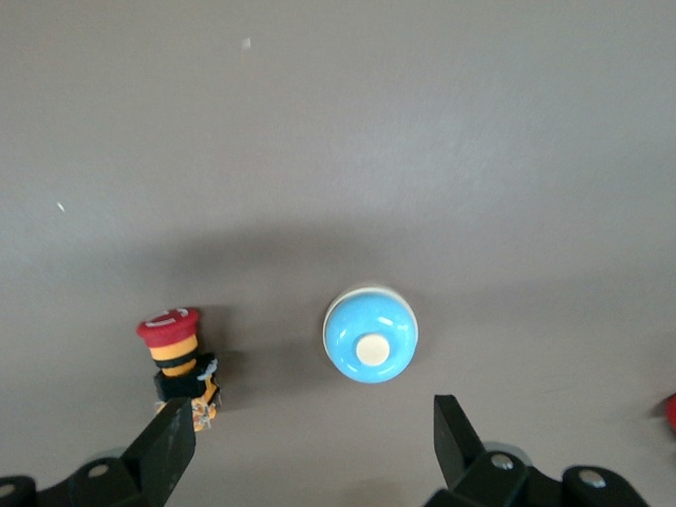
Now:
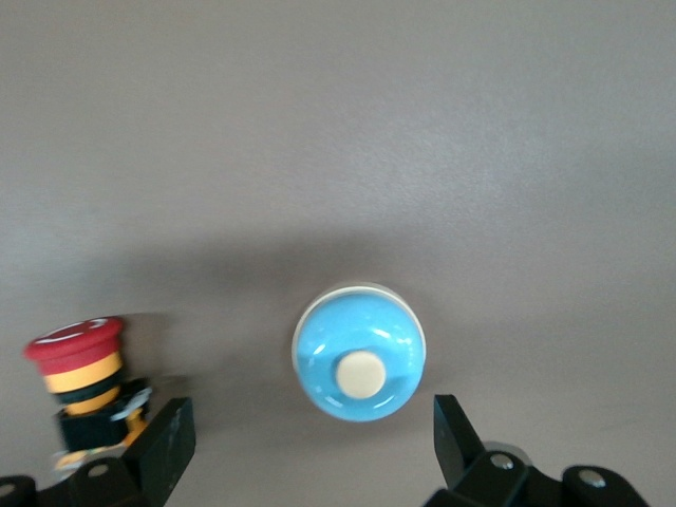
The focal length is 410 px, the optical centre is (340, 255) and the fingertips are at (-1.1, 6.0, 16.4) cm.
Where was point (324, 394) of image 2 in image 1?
[347, 363]
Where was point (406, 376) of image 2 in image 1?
[404, 351]
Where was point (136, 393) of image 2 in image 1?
[210, 362]
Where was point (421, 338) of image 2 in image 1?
[415, 325]
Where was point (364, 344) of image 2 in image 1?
[375, 329]
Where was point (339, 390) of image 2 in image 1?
[358, 360]
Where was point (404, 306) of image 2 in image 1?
[403, 303]
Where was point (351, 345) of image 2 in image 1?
[365, 330]
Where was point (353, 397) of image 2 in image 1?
[367, 365]
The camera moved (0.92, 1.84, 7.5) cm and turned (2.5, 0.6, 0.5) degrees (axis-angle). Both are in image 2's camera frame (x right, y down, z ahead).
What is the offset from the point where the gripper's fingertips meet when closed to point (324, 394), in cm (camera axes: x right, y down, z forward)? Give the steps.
Same point in image 1: (347, 363)
Lens distortion: small
Without the rotation = (347, 363) rotated by (-2.5, -0.6, -0.5) degrees = (344, 382)
Disparity in x = 344 - 324 = 20 px
Pixels from centre = 344 - 340 = 4 px
Depth = (focal length × move right - pixels from centre × move ahead) / disparity = (410 × 0.92 - 4 × 7.5) / 20 = (377.2 - 30) / 20 = 347.2 / 20 = 17.4 cm
Right of the camera = (x - centre x) × depth / focal length = (324 - 340) × 17.4 / 410 = -0.7 cm
Down from the camera = (y - centre y) × depth / focal length = (394 - 255) × 17.4 / 410 = 5.9 cm
Offset = (right, down, depth) - fingertips = (-0.7, 5.9, 17.4) - (-1.1, 6.0, 16.4) = (0.4, -0.1, 1.0) cm
Would the fingertips close on that exact spot? maybe
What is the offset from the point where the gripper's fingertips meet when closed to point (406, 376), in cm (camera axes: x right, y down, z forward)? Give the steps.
Same point in image 1: (404, 351)
Lens distortion: small
Without the rotation = (404, 351) rotated by (-2.5, -0.6, -0.5) degrees = (401, 369)
Disparity in y = 369 - 376 = -7 px, too small to triangulate
Depth ≈ 17.7 cm
Right of the camera = (x - centre x) × depth / focal length = (406 - 340) × 17.7 / 410 = 2.8 cm
Down from the camera = (y - centre y) × depth / focal length = (376 - 255) × 17.7 / 410 = 5.2 cm
Offset = (right, down, depth) - fingertips = (2.8, 5.2, 17.7) - (-1.1, 6.0, 16.4) = (3.9, -0.8, 1.3) cm
Would the fingertips close on that exact spot? maybe
